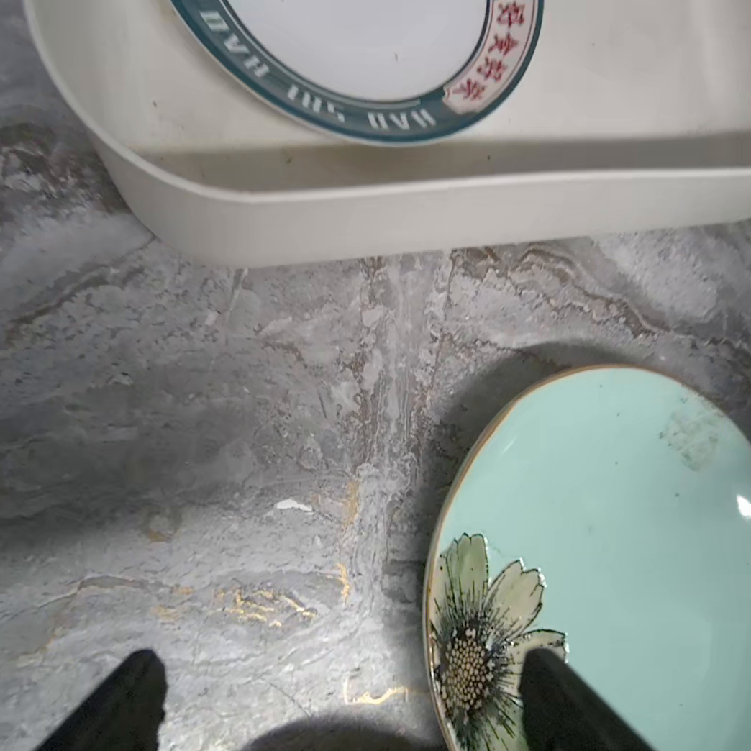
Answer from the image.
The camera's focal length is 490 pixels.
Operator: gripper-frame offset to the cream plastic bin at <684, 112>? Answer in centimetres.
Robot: right 19 cm / up 10 cm / forward 25 cm
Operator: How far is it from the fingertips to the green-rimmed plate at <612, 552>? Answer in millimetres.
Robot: about 195 mm
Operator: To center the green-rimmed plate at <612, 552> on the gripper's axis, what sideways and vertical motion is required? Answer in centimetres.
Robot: right 13 cm / down 8 cm
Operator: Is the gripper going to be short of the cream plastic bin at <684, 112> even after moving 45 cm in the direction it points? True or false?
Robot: false
